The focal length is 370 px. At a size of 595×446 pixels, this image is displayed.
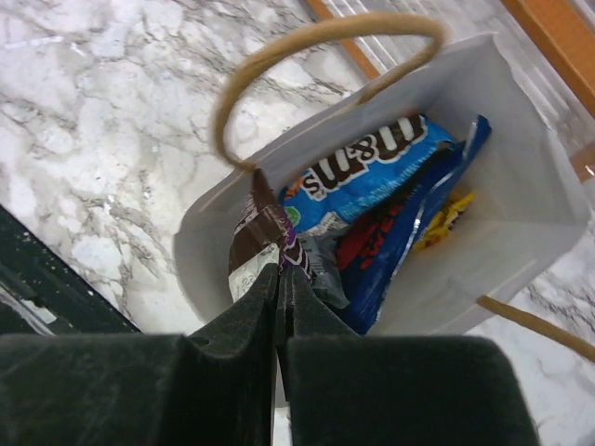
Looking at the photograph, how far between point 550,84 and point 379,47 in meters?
0.156

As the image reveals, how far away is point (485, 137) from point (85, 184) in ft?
1.185

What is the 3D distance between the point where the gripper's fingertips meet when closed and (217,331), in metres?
0.070

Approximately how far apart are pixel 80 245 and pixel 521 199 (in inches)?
15.19

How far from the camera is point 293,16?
0.342 metres

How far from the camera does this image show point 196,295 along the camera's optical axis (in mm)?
151

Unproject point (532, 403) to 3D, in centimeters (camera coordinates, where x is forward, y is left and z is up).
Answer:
(33.8, -21.8, -16.7)

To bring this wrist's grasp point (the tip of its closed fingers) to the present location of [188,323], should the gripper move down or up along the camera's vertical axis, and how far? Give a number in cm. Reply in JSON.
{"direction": "down", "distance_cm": 8.0}

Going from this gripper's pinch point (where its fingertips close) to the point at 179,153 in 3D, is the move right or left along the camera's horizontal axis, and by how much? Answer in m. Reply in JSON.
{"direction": "left", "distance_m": 0.110}

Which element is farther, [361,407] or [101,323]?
[101,323]

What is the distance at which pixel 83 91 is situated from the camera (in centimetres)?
36.3

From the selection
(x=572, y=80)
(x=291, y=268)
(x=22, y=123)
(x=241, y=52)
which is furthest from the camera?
(x=22, y=123)

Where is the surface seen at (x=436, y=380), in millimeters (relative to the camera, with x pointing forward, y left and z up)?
(32, -12, -14)

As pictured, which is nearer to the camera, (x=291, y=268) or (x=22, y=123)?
(x=291, y=268)

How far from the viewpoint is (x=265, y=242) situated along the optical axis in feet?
0.485

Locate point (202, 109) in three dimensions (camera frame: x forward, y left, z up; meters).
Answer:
(0.353, 0.094, 0.112)

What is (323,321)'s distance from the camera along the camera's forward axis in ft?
0.284

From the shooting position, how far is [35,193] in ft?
1.221

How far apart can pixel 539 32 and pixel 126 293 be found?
38.5 centimetres

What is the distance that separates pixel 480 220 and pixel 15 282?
0.441m

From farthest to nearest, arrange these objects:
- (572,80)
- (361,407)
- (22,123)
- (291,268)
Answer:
(22,123) > (572,80) > (291,268) > (361,407)

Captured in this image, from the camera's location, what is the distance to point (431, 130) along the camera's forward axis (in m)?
0.183

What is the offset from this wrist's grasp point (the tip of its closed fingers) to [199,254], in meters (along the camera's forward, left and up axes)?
(0.007, 0.036, 0.006)

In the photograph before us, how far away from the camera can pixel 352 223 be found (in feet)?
0.732

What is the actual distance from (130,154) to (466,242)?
1.029 feet

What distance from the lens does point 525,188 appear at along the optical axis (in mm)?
179

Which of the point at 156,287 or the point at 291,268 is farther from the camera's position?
the point at 156,287
